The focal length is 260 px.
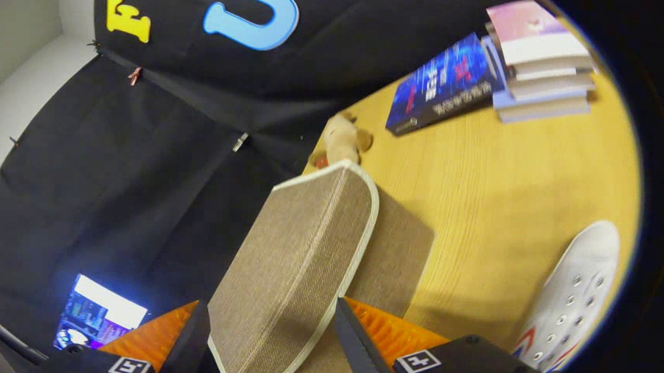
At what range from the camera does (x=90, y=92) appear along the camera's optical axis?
807 mm

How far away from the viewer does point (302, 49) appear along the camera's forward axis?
2.385 feet

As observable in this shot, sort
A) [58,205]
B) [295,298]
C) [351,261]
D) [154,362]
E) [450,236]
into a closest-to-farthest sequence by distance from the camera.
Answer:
[154,362], [295,298], [351,261], [450,236], [58,205]

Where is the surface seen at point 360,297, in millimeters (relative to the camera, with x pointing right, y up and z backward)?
(35, -129, -243)

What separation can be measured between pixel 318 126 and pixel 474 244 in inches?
36.63

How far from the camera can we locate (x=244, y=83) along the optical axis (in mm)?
958

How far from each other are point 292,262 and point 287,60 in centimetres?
82.5

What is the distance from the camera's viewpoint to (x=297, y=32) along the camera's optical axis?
0.66m

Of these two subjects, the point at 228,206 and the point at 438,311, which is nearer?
the point at 438,311

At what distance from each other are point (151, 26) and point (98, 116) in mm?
585

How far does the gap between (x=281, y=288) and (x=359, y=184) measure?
5.35 inches

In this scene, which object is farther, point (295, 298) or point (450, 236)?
point (450, 236)

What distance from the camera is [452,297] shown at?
244 mm

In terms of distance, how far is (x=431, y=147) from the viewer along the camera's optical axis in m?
0.44

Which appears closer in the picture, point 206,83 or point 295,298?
point 295,298

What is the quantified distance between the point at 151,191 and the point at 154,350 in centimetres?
108.6

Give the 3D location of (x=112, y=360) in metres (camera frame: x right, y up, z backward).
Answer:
(-0.070, -0.070, -0.041)

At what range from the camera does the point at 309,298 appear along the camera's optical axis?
0.666 ft

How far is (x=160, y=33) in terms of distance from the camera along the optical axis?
71.3 cm

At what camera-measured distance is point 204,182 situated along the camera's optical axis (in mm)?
1028

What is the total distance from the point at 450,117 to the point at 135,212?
1150mm

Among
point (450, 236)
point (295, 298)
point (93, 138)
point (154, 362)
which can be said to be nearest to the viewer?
point (154, 362)

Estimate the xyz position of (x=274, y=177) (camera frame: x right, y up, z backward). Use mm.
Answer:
(-271, 48, -1201)
